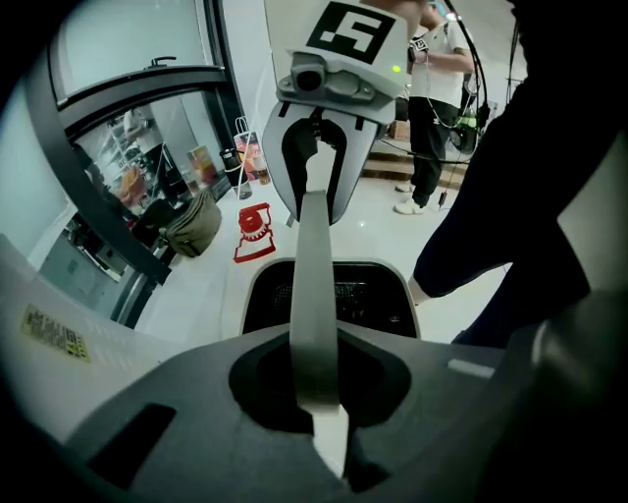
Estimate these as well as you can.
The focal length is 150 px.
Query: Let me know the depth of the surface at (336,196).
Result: About 125mm from the camera.
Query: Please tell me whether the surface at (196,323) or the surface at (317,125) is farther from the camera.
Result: The surface at (196,323) is more distant.
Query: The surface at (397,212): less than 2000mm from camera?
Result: yep
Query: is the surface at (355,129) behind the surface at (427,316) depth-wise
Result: nope
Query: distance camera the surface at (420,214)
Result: Roughly 1116mm.
